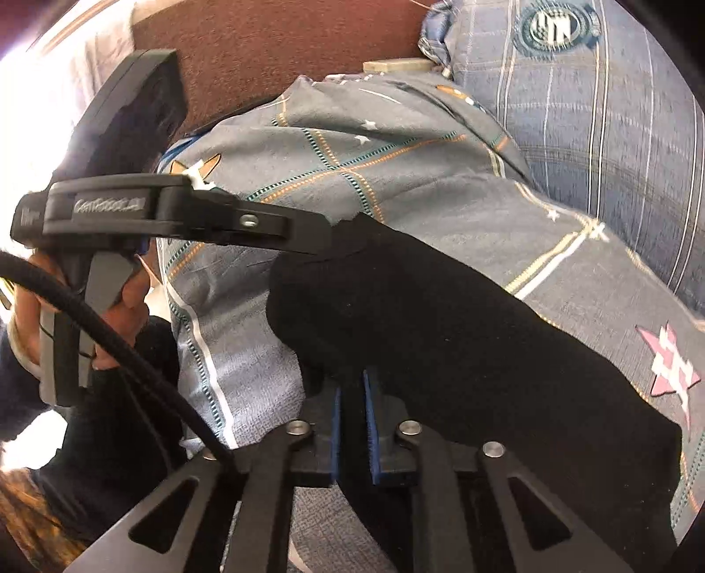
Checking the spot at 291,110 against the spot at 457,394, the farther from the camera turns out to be the spot at 291,110.
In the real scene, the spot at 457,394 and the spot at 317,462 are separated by eight centimetres, point to point.
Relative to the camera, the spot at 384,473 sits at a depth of six centimetres.
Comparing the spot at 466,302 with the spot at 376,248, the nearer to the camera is the spot at 466,302.
